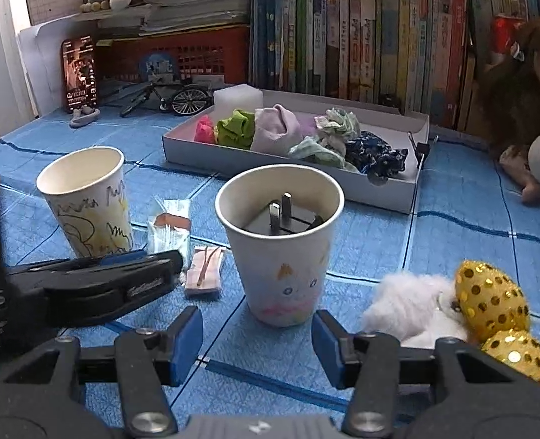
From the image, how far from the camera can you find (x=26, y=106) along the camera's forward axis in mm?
623

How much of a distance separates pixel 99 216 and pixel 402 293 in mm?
224

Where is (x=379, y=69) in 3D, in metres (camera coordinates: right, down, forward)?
(0.185, -0.254, 0.578)

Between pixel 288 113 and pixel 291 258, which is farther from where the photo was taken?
pixel 288 113

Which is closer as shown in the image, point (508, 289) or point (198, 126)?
point (508, 289)

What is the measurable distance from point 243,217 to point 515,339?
185mm

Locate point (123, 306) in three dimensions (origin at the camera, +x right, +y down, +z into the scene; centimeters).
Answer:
(-7.4, 4.4, 17.5)

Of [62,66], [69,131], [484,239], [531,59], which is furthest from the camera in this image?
[62,66]

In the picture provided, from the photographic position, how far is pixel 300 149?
0.364m

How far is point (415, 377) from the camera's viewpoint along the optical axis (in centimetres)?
8.3

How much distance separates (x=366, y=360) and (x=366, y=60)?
0.593 meters

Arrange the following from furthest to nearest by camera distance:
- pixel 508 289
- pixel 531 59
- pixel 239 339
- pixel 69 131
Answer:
pixel 69 131
pixel 531 59
pixel 239 339
pixel 508 289

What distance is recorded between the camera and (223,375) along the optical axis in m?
0.221

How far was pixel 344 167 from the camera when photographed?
36.4 centimetres

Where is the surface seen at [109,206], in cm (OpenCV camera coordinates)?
(-12.3, -1.0, 26.8)

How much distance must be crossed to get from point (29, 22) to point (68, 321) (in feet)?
2.403

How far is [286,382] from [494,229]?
0.260 meters

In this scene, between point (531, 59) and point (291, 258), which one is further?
point (531, 59)

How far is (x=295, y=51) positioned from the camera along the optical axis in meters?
0.597

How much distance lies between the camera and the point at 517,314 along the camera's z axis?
0.593ft

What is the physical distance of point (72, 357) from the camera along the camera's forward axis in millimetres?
75

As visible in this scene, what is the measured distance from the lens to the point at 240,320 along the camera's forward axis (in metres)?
0.258

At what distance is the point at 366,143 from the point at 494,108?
218 mm
